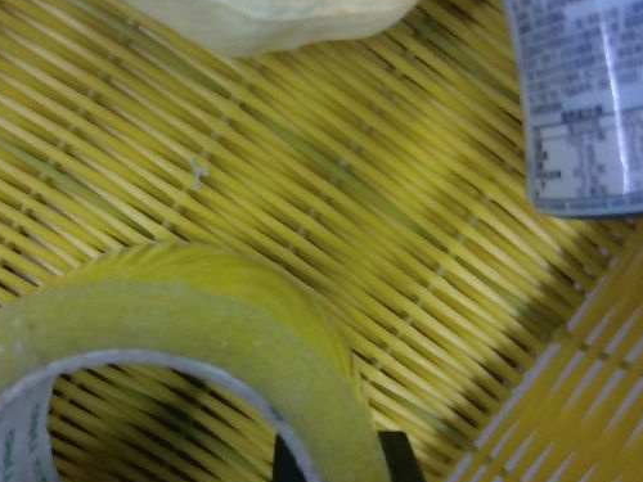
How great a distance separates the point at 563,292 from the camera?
175mm

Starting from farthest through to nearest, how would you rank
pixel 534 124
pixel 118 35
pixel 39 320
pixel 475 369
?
pixel 475 369 > pixel 118 35 > pixel 534 124 > pixel 39 320

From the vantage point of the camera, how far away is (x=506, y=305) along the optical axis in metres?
0.175

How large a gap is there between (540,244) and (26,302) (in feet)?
0.437

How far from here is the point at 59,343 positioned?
0.114 metres

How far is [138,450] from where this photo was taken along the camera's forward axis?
0.588 ft

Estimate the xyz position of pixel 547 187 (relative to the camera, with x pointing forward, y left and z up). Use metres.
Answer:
(0.135, -0.050, 0.012)

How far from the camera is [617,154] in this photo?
0.402ft

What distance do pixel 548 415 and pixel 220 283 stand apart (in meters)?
0.102

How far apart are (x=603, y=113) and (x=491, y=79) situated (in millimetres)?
45

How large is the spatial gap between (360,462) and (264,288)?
0.043 meters

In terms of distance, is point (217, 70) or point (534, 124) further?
point (217, 70)

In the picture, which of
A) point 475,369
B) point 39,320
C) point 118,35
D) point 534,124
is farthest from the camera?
point 475,369

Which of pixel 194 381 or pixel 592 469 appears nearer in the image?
pixel 592 469

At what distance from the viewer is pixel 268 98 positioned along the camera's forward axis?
0.532 feet

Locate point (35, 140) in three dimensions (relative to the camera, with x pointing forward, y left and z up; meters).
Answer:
(0.161, 0.079, 0.028)

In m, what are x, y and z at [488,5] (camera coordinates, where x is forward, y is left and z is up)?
(0.160, -0.043, 0.062)

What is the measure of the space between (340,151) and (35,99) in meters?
0.084

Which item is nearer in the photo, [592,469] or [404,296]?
[592,469]

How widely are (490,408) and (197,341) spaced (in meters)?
0.104

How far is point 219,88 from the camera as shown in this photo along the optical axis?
161 mm

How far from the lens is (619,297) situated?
6.53 inches

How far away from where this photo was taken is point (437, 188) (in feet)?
0.552
